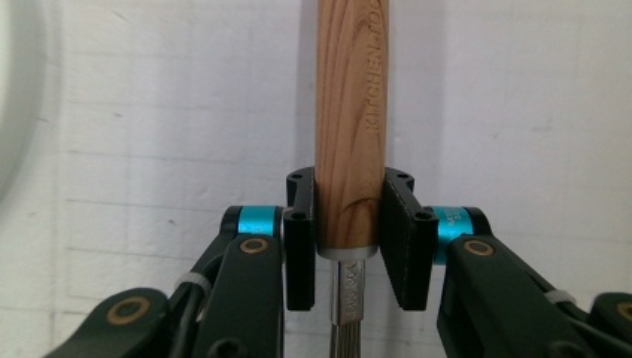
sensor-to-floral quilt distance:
Floral quilt not found
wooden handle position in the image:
(351, 112)
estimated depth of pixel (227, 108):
12.9 cm
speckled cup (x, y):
Not in frame
